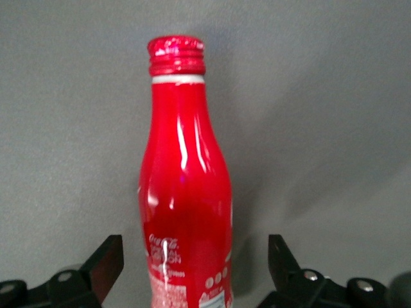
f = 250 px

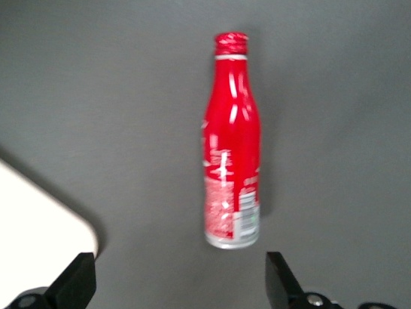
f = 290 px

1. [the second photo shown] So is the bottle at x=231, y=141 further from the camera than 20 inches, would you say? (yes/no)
No.
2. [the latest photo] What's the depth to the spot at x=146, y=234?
Estimated at 12.1 inches.
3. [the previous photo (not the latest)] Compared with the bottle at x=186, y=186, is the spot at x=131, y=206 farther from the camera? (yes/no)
Yes.
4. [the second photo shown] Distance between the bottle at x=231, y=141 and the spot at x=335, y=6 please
Best guess: 6.2 inches.
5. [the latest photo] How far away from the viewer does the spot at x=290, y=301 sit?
I'd say 4.1 inches.
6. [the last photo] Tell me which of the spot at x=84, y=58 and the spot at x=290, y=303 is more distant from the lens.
The spot at x=84, y=58 is further.
